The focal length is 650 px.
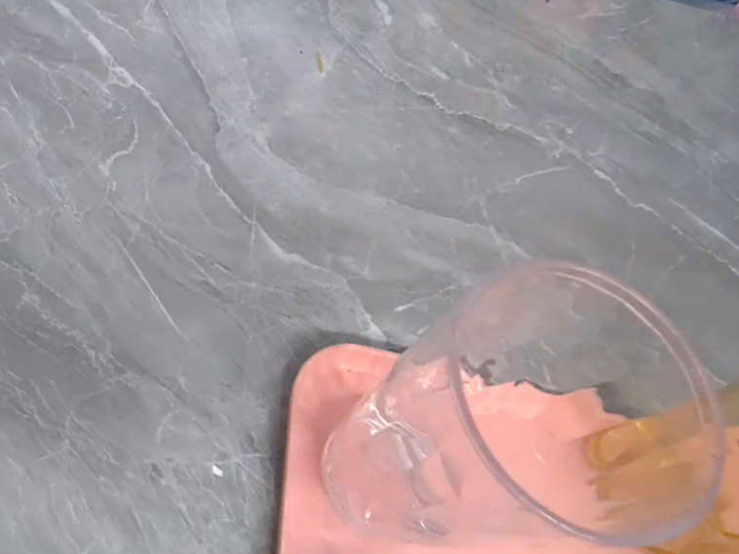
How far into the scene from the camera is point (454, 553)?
0.345 metres

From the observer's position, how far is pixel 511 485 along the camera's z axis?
20.7cm

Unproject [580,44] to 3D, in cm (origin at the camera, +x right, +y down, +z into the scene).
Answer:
(13.4, -15.4, 55.1)

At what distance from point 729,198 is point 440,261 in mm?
211

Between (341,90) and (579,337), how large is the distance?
0.764ft

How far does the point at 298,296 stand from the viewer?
1.211 feet

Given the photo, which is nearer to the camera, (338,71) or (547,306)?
(547,306)

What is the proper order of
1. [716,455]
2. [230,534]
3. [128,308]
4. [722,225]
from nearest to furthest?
[716,455]
[230,534]
[128,308]
[722,225]

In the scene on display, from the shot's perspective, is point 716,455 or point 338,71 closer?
point 716,455

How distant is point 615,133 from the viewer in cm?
52.0

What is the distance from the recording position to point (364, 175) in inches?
16.66

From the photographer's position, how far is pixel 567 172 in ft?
1.597

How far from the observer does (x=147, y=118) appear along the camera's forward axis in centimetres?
37.8

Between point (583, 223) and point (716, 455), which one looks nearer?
point (716, 455)

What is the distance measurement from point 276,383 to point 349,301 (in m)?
0.064

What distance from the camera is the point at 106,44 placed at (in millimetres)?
390

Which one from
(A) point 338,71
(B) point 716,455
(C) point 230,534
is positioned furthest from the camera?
(A) point 338,71

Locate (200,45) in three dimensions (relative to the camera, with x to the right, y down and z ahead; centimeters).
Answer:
(-10.8, -14.2, 41.9)

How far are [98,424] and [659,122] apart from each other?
424 mm

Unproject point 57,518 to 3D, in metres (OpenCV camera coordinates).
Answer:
(-0.138, 0.105, 0.268)

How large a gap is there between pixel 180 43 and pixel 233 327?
18.9cm

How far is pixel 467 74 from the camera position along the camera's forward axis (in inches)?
19.55

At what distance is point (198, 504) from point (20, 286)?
138 millimetres
